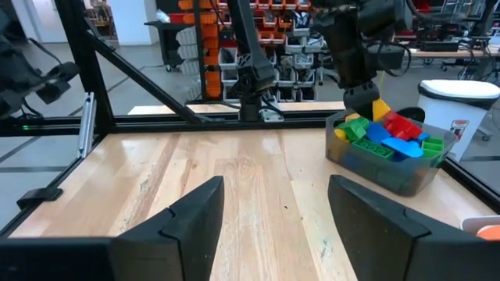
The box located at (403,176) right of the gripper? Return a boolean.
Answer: true
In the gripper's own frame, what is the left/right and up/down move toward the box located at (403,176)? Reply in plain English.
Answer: The sideways and vertical offset from the gripper's axis to the box located at (403,176) is 24.1 cm to the right and 14.4 cm down.
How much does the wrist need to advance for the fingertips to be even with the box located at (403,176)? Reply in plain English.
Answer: Projected onto the approach axis, the distance from the fingertips to the box located at (403,176) comes to 27.4 cm.
